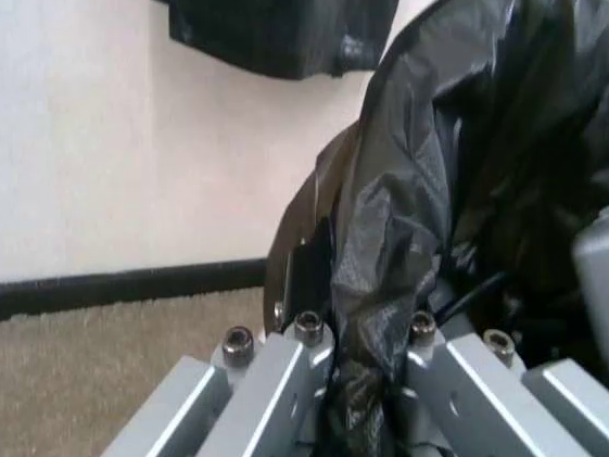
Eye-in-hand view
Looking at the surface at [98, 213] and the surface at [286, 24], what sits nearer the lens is the surface at [286, 24].
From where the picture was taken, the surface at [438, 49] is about 9.8 centimeters away.
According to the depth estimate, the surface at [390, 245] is 8.7 centimeters from the camera.
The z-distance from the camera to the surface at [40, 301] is 49.8 centimeters.
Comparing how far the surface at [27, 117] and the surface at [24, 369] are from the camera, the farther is the surface at [24, 369].
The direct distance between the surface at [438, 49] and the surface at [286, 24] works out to 23.5 centimeters.
